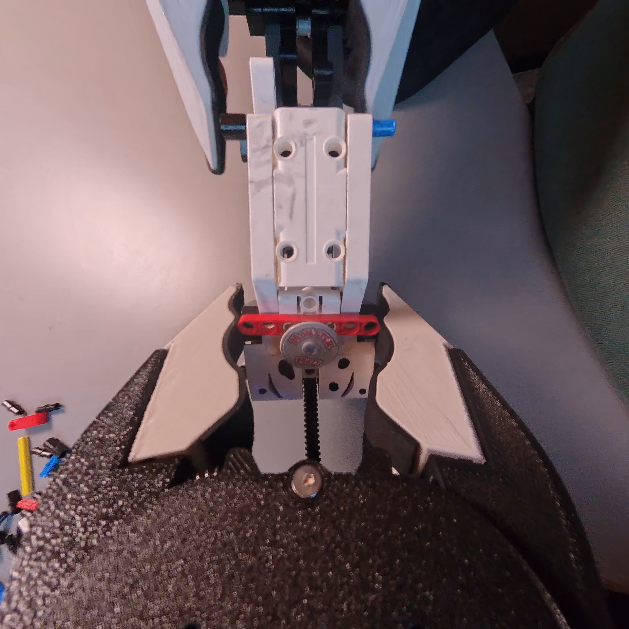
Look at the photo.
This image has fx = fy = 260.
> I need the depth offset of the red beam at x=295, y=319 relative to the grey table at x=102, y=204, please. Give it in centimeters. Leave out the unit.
-12.1
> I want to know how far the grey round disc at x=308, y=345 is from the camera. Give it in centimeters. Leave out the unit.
10.4
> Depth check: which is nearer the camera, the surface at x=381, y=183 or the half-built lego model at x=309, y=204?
half-built lego model at x=309, y=204
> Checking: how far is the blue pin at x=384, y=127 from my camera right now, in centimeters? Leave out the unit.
8.7
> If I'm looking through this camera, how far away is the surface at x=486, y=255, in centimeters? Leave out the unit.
17.6
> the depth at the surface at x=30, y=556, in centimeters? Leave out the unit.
4.5
